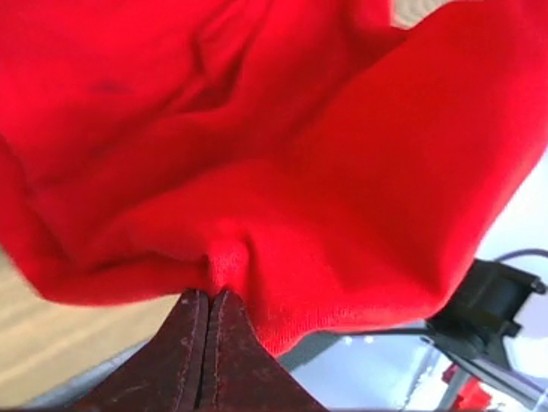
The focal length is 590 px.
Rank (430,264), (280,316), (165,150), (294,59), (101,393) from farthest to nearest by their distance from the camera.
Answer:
1. (294,59)
2. (165,150)
3. (430,264)
4. (280,316)
5. (101,393)

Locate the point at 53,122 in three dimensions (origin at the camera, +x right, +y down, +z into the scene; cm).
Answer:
(-8.1, -3.1, 21.1)

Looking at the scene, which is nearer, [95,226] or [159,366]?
[159,366]

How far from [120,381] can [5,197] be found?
0.15 m

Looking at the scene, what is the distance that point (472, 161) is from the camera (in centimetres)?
18.7

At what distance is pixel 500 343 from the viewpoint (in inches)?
19.34

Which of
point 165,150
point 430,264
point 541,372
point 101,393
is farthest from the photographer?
point 541,372

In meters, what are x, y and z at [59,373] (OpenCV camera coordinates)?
(-0.112, 0.087, 0.294)

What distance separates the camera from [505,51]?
203mm

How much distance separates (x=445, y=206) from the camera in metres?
0.18

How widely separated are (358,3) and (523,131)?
0.425ft

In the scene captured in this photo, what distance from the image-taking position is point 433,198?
0.18m

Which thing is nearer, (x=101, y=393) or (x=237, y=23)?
(x=101, y=393)

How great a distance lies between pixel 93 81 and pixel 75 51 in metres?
0.01

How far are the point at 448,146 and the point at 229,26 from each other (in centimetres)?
11.8

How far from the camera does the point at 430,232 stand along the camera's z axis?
182mm

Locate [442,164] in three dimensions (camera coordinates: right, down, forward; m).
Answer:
(0.052, -0.013, 0.187)

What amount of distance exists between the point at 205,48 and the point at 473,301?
36.4 cm

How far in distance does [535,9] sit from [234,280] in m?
0.15

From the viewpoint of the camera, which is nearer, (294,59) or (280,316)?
(280,316)

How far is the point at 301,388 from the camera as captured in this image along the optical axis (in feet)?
0.27

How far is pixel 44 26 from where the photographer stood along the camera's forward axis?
0.20 metres

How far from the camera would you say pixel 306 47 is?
0.28 metres
